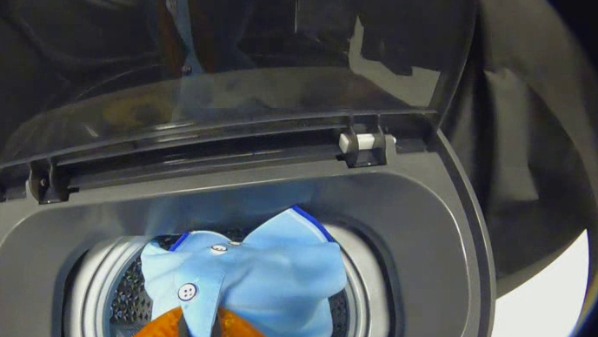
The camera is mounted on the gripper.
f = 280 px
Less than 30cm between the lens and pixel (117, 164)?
Yes.
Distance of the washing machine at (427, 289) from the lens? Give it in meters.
About 0.157m.
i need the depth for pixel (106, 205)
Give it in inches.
About 5.9in.
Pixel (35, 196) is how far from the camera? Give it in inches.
About 5.4in.
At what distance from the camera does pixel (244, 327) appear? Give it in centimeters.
About 10.4cm.
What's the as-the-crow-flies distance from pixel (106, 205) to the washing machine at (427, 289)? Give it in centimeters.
About 22.0cm.
